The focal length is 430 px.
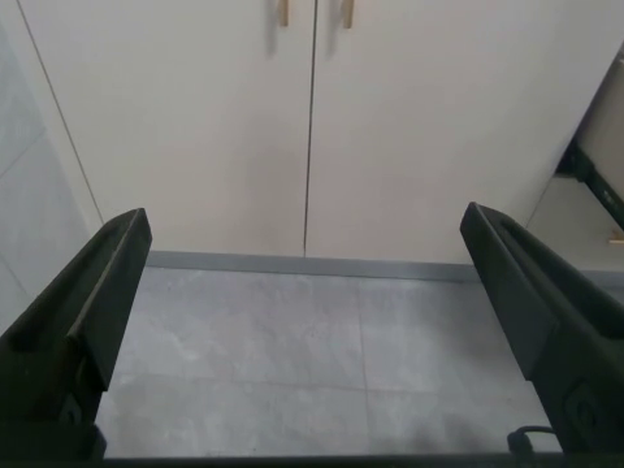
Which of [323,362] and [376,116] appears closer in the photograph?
[376,116]

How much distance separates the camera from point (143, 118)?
635mm

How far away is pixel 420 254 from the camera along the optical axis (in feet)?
2.834

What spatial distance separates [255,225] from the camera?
801 millimetres

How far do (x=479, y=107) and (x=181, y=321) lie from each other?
0.677m

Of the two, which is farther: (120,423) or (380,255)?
(380,255)

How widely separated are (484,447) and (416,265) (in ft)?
1.229

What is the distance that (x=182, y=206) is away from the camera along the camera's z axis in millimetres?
761

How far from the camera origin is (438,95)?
0.621 meters

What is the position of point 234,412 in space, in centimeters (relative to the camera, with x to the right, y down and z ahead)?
(-13.9, 31.8, 73.7)

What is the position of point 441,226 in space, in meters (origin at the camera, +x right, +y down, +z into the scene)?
(0.239, -0.014, 0.808)

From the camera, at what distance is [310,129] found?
0.656 meters

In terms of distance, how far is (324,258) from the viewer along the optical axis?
0.868 m

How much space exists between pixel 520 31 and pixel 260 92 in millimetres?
350

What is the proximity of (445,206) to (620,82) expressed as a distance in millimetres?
292

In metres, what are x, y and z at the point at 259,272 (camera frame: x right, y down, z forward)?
(-0.125, 0.088, 0.978)

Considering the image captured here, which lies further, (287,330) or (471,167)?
(287,330)

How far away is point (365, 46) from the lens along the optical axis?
568mm

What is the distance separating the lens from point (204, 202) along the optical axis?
758mm

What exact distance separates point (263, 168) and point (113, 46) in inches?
11.14

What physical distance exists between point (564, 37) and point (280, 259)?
62.6 cm
